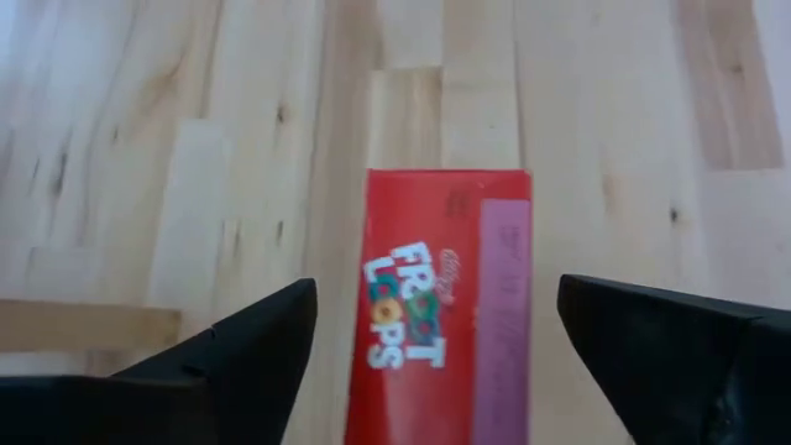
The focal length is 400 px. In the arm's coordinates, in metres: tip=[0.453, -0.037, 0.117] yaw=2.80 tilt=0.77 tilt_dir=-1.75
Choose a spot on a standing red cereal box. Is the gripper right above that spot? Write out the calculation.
Standing red cereal box: pixel (445, 303)
Where the gripper would land: (436, 296)
Error right in the picture: about 0.003 m
Error up in the picture: about -0.006 m
Picture right, in the arm's axes = (cos(yaw), sin(yaw)) = (cos(2.80), sin(2.80)) = (-0.942, 0.335)
Picture up, in the arm's axes = (-sin(yaw), cos(yaw)) = (-0.335, -0.942)
Move = error right * picture right + error up * picture up = 0.003 * (-0.942, 0.335) + (-0.006) * (-0.335, -0.942) = (-0.001, 0.007) m
New position = tip + move = (0.453, -0.037) + (-0.001, 0.007) = (0.452, -0.030) m
Length of the move = sqrt((-0.001)^2 + 0.007^2) = 0.007 m
Lined up (within 0.02 m)? 0.007 < 0.02, so yes
